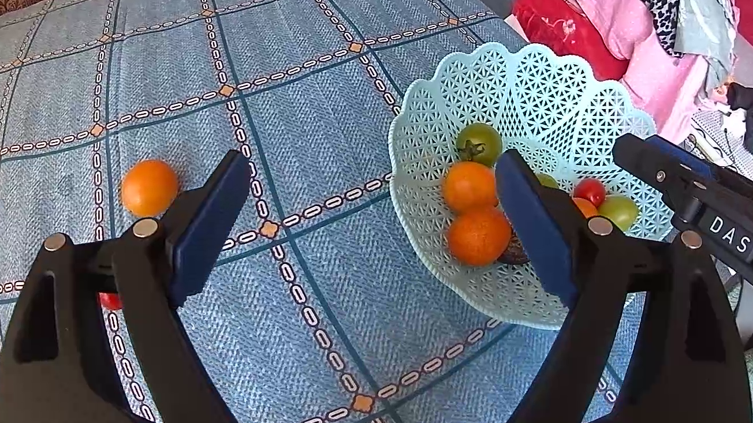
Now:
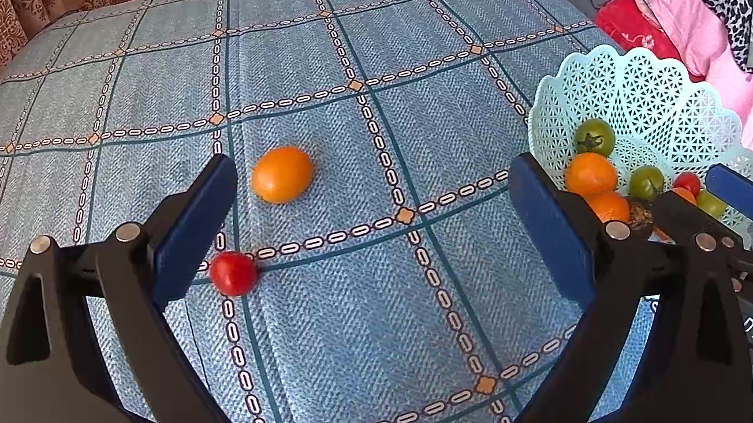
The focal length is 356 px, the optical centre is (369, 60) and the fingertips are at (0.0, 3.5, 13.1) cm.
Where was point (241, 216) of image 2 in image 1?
[117, 229]
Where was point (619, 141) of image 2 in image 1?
[512, 145]
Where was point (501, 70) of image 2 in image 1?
[381, 69]
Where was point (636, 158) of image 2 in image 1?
[530, 163]
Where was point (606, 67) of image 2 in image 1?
[495, 65]
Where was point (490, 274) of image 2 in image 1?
[359, 291]
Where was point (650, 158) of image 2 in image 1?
[548, 162]
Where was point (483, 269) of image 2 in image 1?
[350, 286]
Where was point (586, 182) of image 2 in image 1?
[464, 194]
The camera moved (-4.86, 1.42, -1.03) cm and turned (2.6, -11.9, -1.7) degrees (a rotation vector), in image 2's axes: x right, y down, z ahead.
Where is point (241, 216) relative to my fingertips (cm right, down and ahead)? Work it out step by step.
Same point in image 1: (117, 229)
Lens distortion: too large to triangulate
Estimated depth ≈ 21.4 cm
Right of the camera ≈ -8.7 cm
Down from the camera ≈ 10.6 cm
Offset = (right, down, depth) − fingertips = (-8.7, 10.6, 21.4) − (0.0, 3.5, 13.1) = (-8.7, 7.1, 8.3) cm
Between the fingers? no
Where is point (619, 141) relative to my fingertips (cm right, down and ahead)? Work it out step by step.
Same point in image 1: (512, 145)
Lens distortion: too large to triangulate
Estimated depth ≈ 24.3 cm
Right of the camera ≈ 21.3 cm
Down from the camera ≈ 6.9 cm
Offset = (right, down, depth) − fingertips = (21.3, 6.9, 24.3) − (0.0, 3.5, 13.1) = (21.3, 3.4, 11.2) cm
Between the fingers? no
